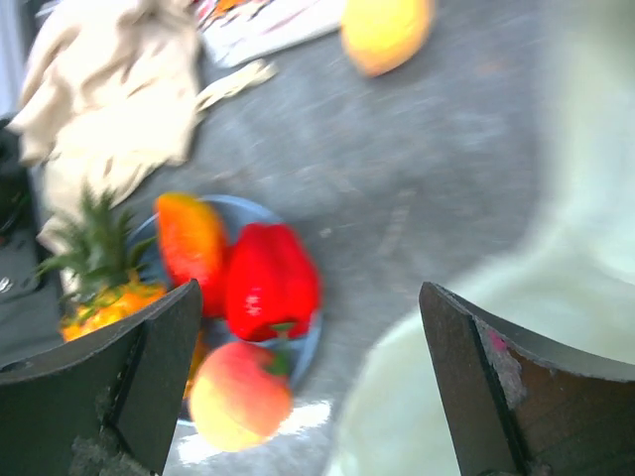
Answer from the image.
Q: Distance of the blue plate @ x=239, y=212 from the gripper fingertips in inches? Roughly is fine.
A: Approximately 9 inches.
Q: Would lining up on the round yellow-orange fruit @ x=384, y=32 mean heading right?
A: Yes.
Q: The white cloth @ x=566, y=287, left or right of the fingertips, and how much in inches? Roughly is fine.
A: Right: 8 inches.
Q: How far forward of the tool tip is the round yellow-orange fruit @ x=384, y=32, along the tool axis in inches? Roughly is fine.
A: Approximately 10 inches.
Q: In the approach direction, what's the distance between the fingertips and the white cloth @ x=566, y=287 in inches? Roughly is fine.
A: Approximately 4 inches.
